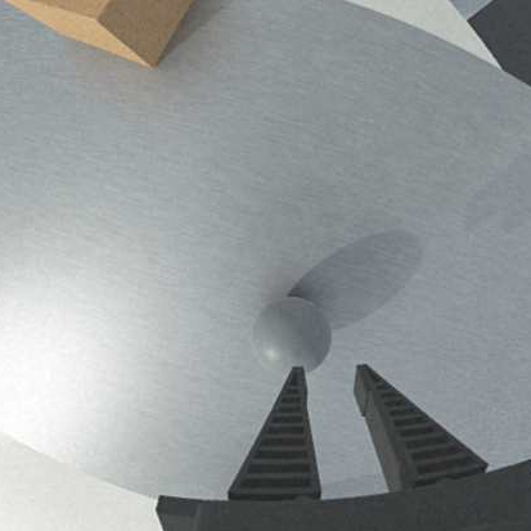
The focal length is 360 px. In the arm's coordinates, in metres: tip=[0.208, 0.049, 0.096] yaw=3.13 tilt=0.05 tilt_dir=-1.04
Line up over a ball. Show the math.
Ball: pixel (291, 336)
Where the gripper would land: (322, 354)
Offset right in the image ~ -0.015 m
Offset up in the image ~ 0.012 m
Image right, in the arm's axes = (cos(yaw), sin(yaw)) = (cos(3.13), sin(3.13)) = (-1.000, 0.012)
Image up, in the arm's axes = (-sin(yaw), cos(yaw)) = (-0.012, -1.000)
Move = offset right * image right + offset up * image up = -0.015 * (-1.000, 0.012) + 0.012 * (-0.012, -1.000) = (0.015, -0.012) m
Target = tip + move = (0.208, 0.049) + (0.015, -0.012) = (0.223, 0.037) m
Distance to move = sqrt(0.015**2 + (-0.012)**2) = 0.019 m
Lined up before the move (within 0.02 m)? 0.019 < 0.02, so yes
